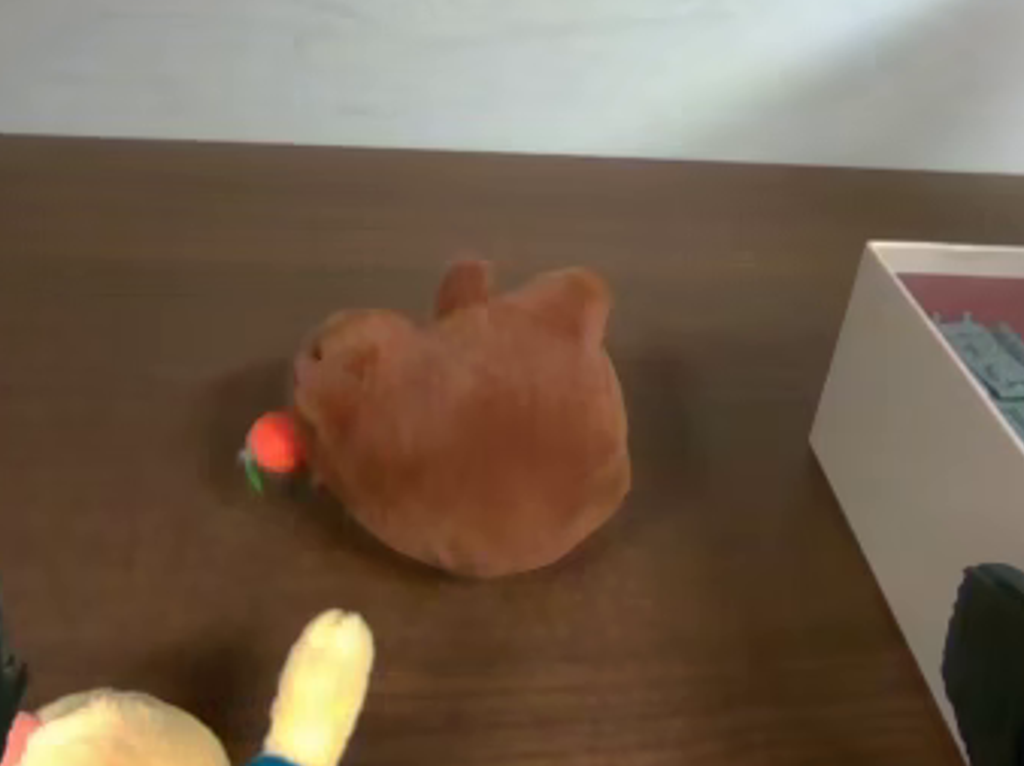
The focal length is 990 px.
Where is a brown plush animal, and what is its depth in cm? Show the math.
Location: (458, 407)
Edges: (315, 439), (622, 401)
Apparent span = sqrt((622 - 315)^2 + (439 - 401)^2) = 309 px
Physical span: about 9.7 cm
Depth = focal length * physical span / apparent span = 990 * 9.7 / 309 = 31.1 cm
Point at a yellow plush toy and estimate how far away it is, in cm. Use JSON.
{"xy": [119, 755], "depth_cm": 19.8}
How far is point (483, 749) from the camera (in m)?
0.271
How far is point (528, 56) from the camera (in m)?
0.600
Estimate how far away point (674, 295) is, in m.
0.490
